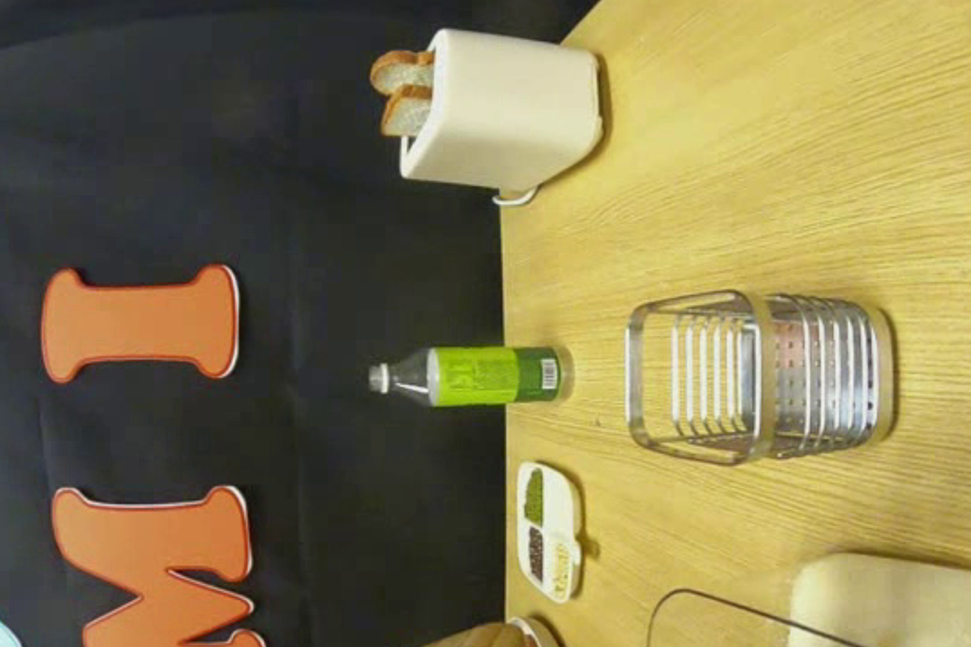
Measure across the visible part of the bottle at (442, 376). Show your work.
True size ≈ 19.5 cm
Opposite edges: (369, 376), (565, 376)
Apparent size = 565 − 369 = 196 px
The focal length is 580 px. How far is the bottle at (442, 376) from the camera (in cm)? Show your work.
Depth = focal length × true size / apparent size = 580 × 19.5 / 196 = 57.7 cm
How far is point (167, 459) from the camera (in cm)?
73.4
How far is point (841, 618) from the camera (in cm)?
22.9
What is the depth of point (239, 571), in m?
0.759
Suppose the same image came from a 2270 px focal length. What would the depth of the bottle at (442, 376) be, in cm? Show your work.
Depth = focal length × true size / apparent size = 2270 × 19.5 / 196 = 225.8 cm
